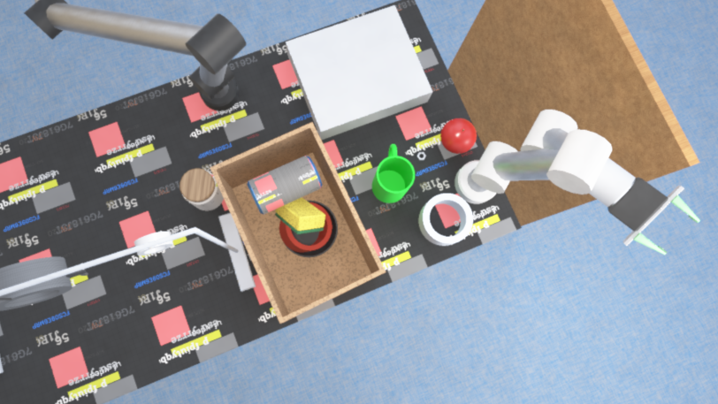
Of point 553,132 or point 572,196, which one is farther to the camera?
point 572,196

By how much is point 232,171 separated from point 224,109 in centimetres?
19.6

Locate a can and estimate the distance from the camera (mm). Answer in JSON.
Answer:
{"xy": [285, 184], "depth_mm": 905}

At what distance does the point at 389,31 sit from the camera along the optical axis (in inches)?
43.43

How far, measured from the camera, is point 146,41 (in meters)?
0.815

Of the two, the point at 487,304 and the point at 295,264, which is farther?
the point at 487,304

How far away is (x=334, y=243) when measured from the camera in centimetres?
107.2

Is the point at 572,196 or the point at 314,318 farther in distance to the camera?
the point at 314,318

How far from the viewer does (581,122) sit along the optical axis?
3.947 feet

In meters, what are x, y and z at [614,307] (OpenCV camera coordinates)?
(0.882, 0.363, 1.813)

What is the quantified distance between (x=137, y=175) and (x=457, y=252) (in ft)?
2.255

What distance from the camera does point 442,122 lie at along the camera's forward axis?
44.75 inches

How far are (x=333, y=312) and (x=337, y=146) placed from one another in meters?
0.805

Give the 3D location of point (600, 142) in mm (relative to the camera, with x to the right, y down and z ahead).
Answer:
(351, -86, 762)

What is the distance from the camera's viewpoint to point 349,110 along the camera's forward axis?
106.6 centimetres

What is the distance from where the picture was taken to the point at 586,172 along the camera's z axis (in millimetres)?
752

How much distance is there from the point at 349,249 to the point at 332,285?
81 millimetres

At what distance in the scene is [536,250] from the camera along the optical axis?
1831 mm
